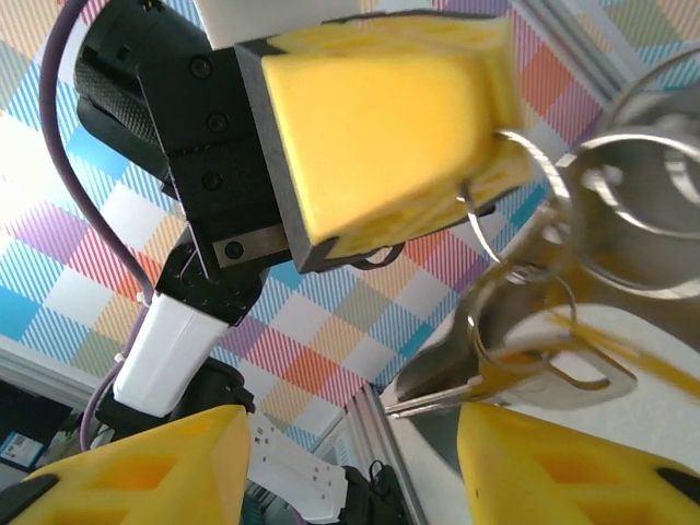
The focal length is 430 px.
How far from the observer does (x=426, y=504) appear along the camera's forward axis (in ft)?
2.007

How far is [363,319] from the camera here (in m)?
0.854

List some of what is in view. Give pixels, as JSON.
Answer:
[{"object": "key", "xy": [514, 366]}, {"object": "keyring", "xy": [645, 186]}]

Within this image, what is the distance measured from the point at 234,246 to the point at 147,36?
10.6 cm

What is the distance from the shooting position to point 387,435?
2.485ft

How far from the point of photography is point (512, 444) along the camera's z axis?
70mm

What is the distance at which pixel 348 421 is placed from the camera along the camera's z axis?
34.72 inches

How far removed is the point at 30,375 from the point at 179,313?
637 millimetres

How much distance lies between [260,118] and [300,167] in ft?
0.093

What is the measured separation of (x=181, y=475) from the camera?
0.209 ft

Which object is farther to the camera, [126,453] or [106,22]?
[106,22]

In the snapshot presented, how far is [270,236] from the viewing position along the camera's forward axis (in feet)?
0.466

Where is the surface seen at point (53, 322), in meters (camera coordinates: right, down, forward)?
(-0.509, 0.101, 0.743)

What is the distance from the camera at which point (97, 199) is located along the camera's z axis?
2.257 feet

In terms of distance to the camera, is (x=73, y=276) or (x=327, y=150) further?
(x=73, y=276)

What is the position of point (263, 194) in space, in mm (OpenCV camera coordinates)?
(-25, -22, 133)

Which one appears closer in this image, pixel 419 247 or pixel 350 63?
pixel 350 63
